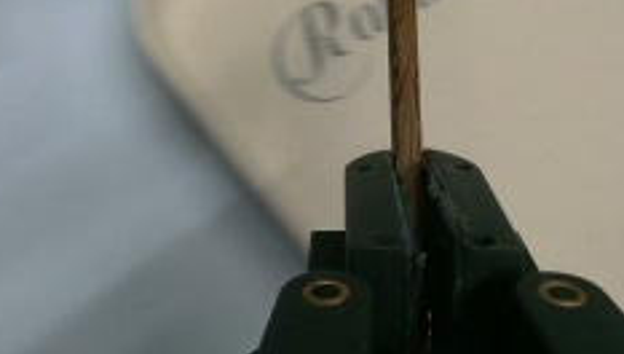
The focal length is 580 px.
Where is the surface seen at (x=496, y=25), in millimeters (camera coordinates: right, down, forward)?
(64, -52, 196)

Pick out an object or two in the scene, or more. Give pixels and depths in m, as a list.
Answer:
- chopstick (397,4): 0.113 m

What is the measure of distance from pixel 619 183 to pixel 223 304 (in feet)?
0.41

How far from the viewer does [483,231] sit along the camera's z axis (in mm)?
79

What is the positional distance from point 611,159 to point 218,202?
123mm

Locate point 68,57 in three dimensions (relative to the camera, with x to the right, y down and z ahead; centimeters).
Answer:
(-7.0, -3.5, 17.2)

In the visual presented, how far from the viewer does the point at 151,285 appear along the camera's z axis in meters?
0.15

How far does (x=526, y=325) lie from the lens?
6.7cm

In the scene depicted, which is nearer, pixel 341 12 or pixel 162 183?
pixel 162 183

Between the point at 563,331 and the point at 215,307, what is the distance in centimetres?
10.2

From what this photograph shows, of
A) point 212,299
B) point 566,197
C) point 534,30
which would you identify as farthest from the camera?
point 534,30

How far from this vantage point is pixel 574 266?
163 millimetres

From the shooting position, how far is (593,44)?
0.20 m

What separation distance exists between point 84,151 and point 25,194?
0.059 ft

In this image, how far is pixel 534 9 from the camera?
201mm

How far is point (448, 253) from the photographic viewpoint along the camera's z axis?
8.0cm

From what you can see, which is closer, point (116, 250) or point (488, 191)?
point (488, 191)

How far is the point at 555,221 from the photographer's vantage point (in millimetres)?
168
